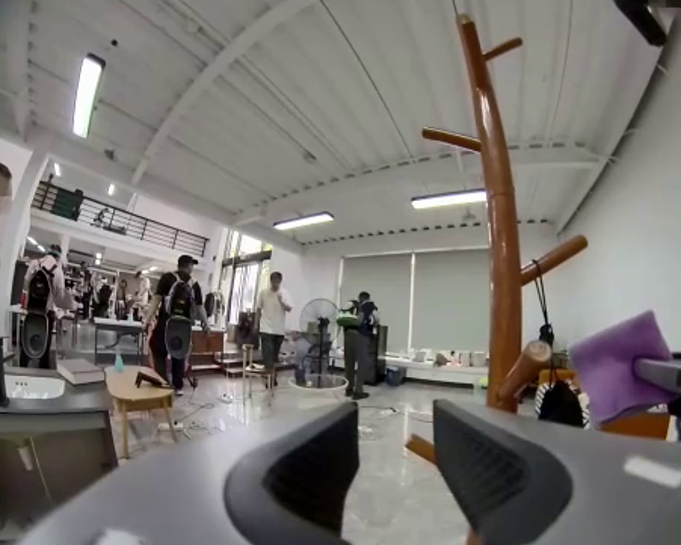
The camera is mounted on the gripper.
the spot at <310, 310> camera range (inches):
147.2
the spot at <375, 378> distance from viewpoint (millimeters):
3410
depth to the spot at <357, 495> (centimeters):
101.0
